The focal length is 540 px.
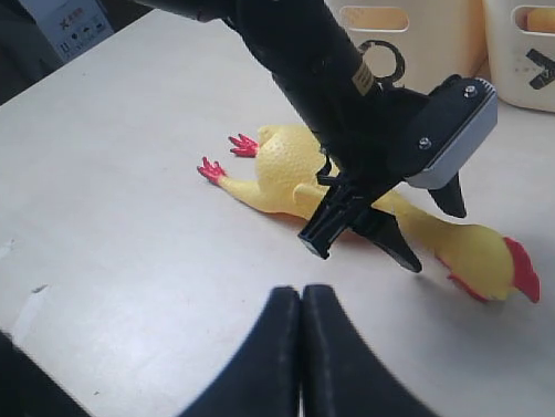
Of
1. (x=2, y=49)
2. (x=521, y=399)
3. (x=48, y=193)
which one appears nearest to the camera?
(x=521, y=399)

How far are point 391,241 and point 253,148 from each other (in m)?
0.272

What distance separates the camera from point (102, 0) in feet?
5.716

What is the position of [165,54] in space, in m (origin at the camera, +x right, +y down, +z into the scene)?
(-0.186, -0.256, 0.907)

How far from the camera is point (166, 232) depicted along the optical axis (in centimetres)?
57.2

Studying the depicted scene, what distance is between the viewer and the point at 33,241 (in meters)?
0.628

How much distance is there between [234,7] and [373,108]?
102mm

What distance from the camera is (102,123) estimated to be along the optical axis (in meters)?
0.792

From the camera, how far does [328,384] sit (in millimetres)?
79

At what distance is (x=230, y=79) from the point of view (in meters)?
0.779

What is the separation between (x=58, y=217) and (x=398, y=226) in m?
0.424

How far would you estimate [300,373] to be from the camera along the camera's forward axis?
0.317 feet

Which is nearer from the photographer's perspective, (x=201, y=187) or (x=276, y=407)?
(x=276, y=407)

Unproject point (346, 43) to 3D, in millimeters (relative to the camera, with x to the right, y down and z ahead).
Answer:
(40, -96, 313)

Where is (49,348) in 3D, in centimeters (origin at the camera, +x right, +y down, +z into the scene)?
(-20.1, 12.3, 50.2)

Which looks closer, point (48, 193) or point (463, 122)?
point (463, 122)

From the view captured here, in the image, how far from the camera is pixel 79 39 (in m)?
1.703

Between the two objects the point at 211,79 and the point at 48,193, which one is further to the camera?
the point at 211,79

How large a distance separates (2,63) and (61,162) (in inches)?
53.67

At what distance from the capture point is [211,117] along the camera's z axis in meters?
0.717

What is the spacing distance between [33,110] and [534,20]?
2.445 feet

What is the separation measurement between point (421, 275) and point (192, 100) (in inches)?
17.90

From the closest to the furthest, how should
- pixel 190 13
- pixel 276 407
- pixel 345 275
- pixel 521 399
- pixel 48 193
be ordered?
pixel 276 407
pixel 190 13
pixel 521 399
pixel 345 275
pixel 48 193
